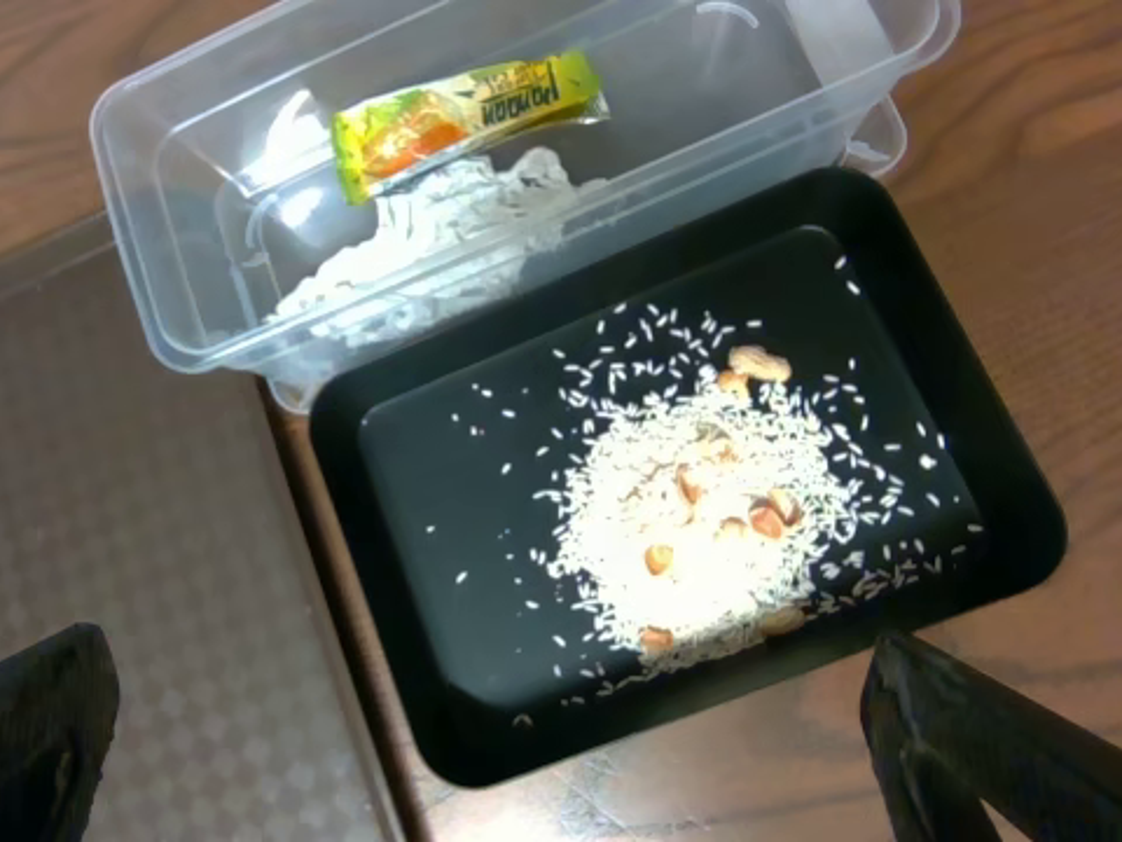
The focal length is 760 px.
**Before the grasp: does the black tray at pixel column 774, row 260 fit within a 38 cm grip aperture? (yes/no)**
yes

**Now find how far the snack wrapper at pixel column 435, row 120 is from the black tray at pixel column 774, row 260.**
roughly 17.5 cm

